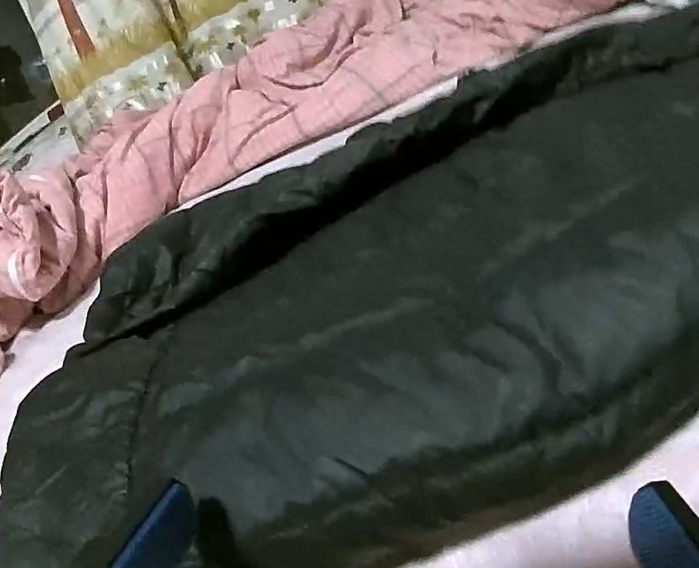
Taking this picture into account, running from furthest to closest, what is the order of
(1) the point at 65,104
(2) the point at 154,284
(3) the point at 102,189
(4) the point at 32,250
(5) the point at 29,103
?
(5) the point at 29,103 → (1) the point at 65,104 → (3) the point at 102,189 → (4) the point at 32,250 → (2) the point at 154,284

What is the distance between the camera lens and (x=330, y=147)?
25.72 inches

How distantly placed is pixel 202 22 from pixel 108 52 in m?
0.268

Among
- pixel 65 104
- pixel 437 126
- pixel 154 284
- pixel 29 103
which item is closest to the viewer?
pixel 437 126

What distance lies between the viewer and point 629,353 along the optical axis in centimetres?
11.0

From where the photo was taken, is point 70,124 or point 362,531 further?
point 70,124

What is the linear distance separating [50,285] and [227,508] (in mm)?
602

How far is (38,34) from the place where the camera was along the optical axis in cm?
115.8

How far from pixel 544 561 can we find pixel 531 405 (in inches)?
1.72

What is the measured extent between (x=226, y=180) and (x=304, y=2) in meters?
0.758

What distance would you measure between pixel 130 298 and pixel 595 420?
28.3 cm

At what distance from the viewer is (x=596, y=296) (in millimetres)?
118

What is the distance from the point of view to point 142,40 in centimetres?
119.4

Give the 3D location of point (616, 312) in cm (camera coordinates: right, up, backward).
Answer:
(6.5, -0.6, -11.4)

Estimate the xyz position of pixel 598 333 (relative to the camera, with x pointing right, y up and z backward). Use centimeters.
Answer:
(6.0, -1.1, -11.4)

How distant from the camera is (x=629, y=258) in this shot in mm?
119

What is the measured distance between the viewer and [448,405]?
11.5 centimetres

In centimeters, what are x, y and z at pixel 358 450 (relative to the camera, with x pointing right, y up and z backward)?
(0.2, -3.8, -11.4)

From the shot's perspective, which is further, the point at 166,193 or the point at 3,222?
the point at 166,193

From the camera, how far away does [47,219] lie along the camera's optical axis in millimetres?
646

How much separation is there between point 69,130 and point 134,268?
53.76 inches

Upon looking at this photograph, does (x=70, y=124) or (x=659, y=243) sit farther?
(x=70, y=124)

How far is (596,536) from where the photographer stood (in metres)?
0.111
